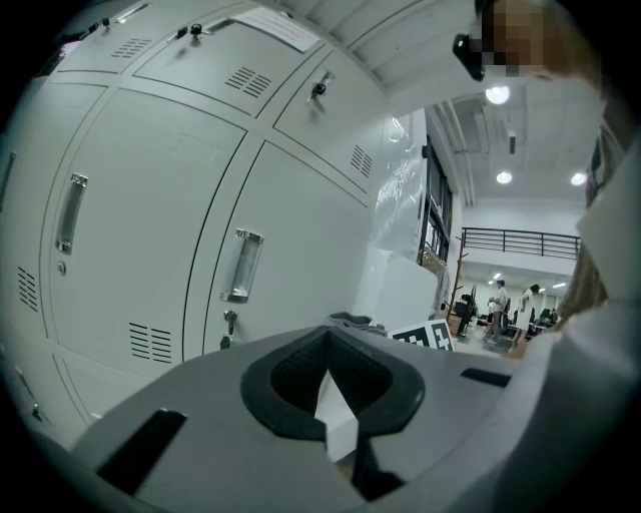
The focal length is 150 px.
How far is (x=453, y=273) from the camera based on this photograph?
13.888 ft

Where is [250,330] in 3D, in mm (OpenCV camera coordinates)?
(-117, 122, 219)

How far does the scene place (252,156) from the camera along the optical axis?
0.192 meters

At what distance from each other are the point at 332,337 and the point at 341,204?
261 mm

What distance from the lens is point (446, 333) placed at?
17.9 centimetres

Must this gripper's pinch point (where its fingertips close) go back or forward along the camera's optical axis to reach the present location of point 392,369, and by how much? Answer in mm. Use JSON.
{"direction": "back", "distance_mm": 54}

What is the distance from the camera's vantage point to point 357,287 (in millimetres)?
357

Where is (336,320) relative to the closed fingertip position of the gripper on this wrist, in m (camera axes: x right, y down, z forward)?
(0.020, 0.083, 0.193)

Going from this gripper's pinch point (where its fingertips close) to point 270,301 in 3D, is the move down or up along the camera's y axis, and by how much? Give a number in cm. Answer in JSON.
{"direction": "down", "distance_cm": 2.2}

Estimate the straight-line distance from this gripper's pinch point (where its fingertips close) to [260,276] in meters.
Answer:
0.154

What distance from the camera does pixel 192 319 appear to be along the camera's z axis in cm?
16.6

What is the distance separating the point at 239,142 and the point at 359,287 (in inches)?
14.68

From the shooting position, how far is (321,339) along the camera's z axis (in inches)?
3.75

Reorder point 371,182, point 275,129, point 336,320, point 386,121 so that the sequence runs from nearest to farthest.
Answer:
1. point 275,129
2. point 336,320
3. point 371,182
4. point 386,121

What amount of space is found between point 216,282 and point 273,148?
8.72 inches

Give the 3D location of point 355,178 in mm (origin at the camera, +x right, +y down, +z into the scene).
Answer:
(73, -174, 317)

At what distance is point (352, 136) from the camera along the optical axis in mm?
301

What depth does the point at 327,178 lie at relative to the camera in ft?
0.898

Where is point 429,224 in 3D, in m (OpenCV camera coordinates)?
(2.436, -0.699, 3.011)

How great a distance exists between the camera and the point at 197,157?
0.485ft

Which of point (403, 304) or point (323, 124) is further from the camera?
point (403, 304)

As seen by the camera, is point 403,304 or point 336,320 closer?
point 336,320

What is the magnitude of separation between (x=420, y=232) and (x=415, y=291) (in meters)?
1.659

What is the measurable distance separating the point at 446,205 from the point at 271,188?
609.9cm

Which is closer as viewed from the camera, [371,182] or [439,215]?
[371,182]

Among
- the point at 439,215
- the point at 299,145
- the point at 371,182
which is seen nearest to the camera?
the point at 299,145

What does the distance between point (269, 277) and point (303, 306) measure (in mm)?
89
